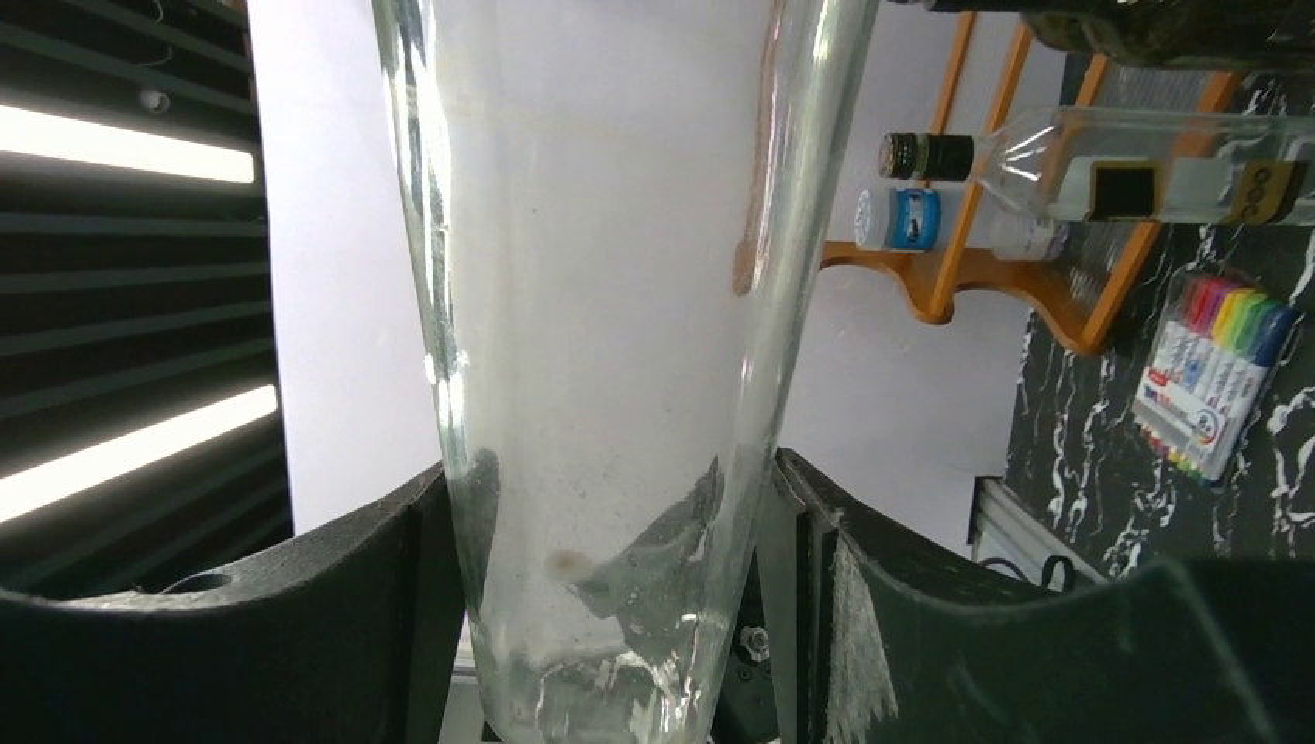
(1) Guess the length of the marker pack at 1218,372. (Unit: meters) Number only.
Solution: 0.143
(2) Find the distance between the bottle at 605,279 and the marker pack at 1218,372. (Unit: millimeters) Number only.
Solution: 578
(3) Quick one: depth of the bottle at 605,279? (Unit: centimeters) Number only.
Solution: 8.4
